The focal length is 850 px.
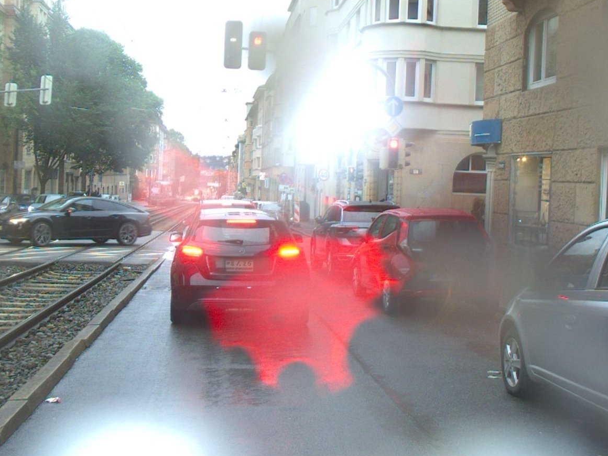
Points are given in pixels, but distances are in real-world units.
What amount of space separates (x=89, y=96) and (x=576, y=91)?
150 feet

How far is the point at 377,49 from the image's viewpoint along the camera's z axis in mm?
37344

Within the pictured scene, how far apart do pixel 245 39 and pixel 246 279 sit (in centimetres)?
1526

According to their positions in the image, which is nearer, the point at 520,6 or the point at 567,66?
the point at 567,66

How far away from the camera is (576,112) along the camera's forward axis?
55.5 ft

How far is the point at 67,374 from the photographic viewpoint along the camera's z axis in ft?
24.1

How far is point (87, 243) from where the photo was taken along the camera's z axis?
2630 centimetres

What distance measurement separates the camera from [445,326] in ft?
35.9

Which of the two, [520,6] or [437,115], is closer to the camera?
[520,6]

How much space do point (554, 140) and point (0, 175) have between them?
52.3 meters

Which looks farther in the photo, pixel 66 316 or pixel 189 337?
pixel 66 316

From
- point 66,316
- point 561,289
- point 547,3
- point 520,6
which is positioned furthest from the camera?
point 520,6

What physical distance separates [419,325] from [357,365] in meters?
3.66

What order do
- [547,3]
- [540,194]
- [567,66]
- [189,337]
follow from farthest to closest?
[540,194]
[547,3]
[567,66]
[189,337]

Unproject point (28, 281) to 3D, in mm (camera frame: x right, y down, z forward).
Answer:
(-5361, 999, 16156)

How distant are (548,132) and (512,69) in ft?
9.17

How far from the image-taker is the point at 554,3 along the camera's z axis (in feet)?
59.5

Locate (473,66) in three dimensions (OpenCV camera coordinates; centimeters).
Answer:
(743, -679, 3771)

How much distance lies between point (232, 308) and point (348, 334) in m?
1.43

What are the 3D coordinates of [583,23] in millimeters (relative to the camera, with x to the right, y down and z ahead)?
(5364, -3759, 16656)

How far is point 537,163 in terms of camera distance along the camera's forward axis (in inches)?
805

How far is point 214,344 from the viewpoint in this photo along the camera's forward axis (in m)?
10.2

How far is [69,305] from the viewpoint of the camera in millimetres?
12383
